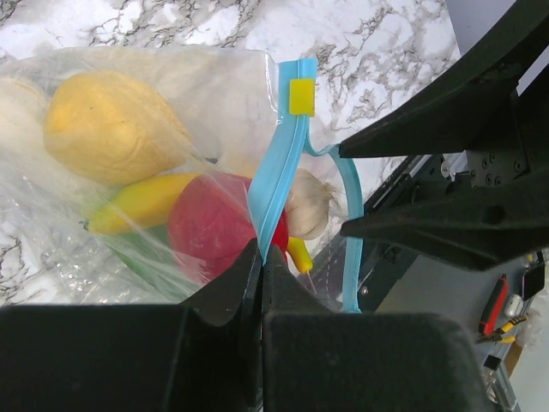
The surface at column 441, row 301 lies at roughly 625 mm from the camera.
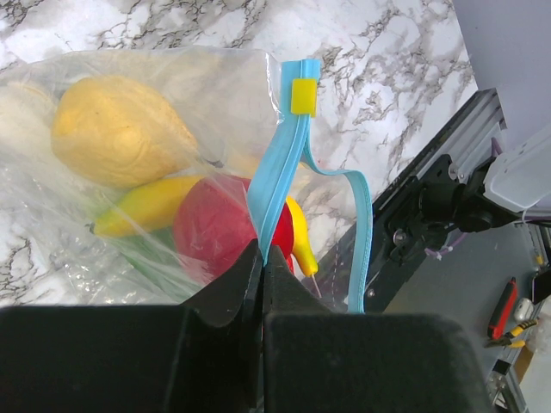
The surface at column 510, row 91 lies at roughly 645 mm from the camera.
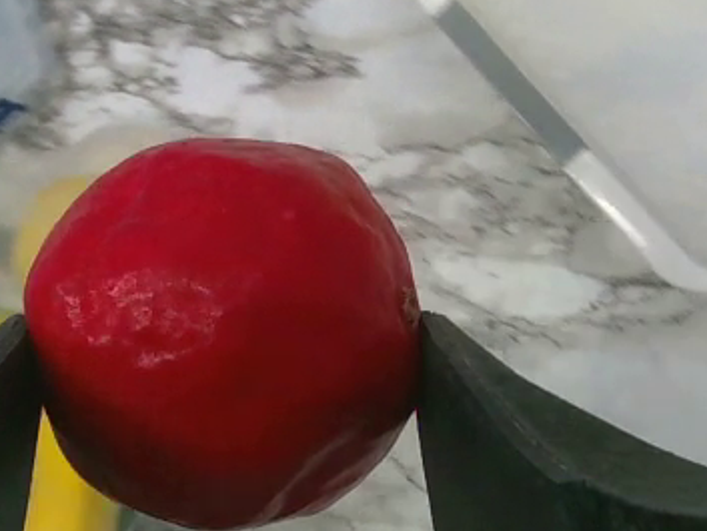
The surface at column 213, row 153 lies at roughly 130 mm from the camera.
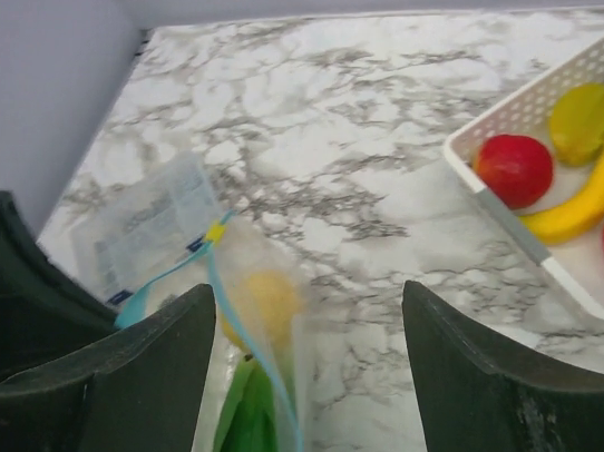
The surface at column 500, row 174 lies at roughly 389 mm from the camera.
